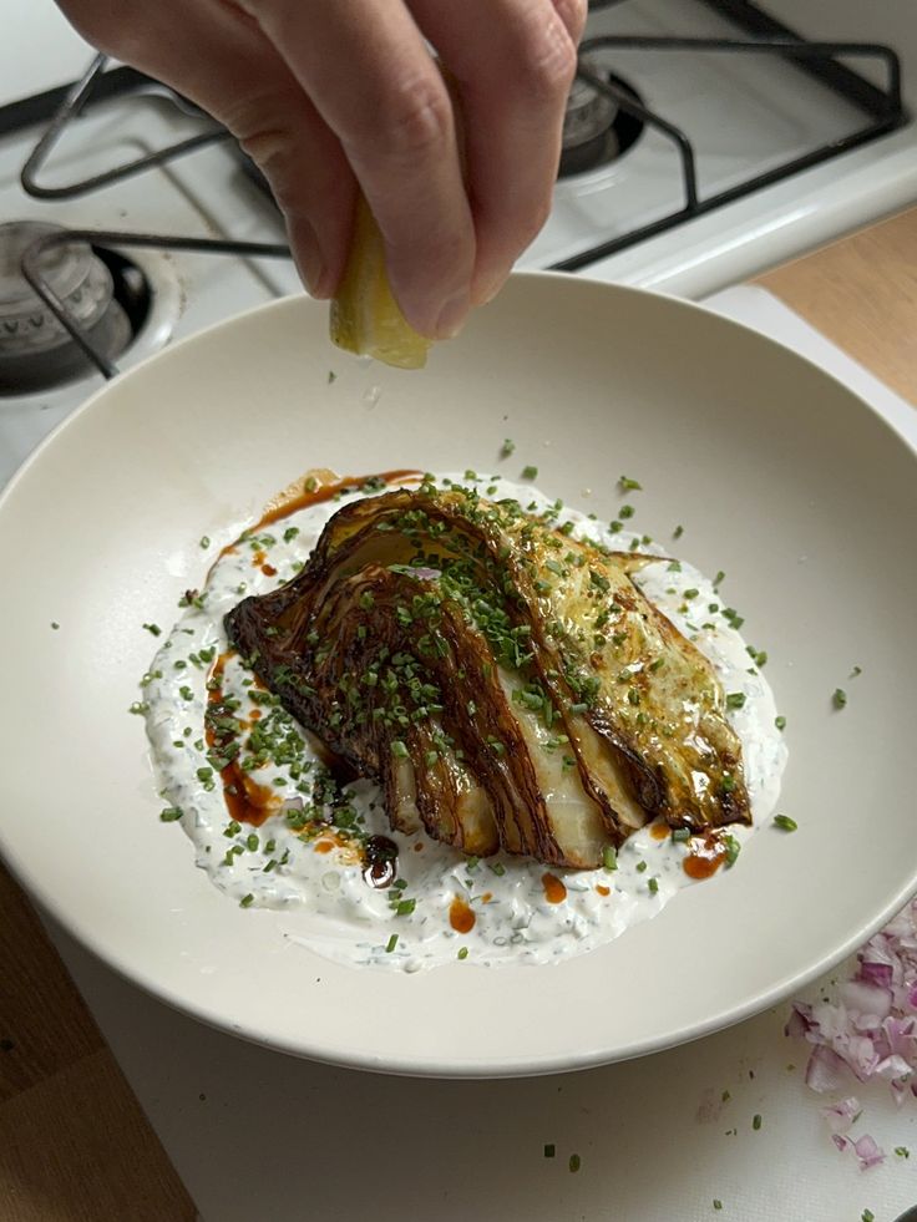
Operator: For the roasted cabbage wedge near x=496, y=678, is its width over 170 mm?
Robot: No
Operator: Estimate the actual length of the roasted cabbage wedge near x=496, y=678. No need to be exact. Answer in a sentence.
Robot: I'd say 140 mm.
